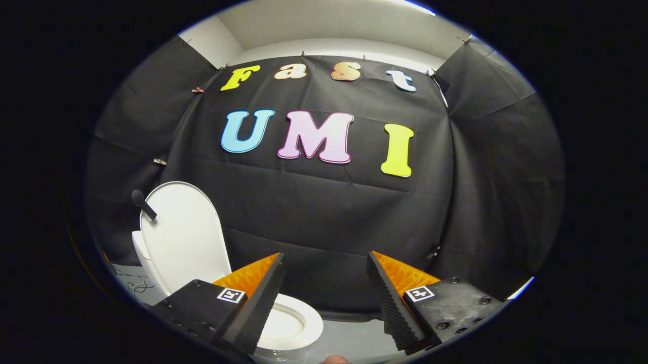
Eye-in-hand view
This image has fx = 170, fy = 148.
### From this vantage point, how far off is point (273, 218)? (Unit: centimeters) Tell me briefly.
Approximately 76.2cm.

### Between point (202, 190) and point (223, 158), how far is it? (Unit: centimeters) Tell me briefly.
Just about 26.0cm.

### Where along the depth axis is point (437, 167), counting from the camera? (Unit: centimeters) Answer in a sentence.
I'd estimate 78.8cm.

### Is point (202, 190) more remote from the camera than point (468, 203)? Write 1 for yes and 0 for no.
1

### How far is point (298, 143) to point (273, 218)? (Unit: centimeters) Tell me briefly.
About 44.9cm apart.

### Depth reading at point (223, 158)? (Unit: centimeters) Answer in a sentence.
Its depth is about 82.4cm.

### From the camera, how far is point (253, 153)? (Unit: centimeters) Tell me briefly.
Somewhere near 81.9cm.

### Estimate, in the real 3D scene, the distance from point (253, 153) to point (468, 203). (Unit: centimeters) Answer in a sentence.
They're about 121.9cm apart.

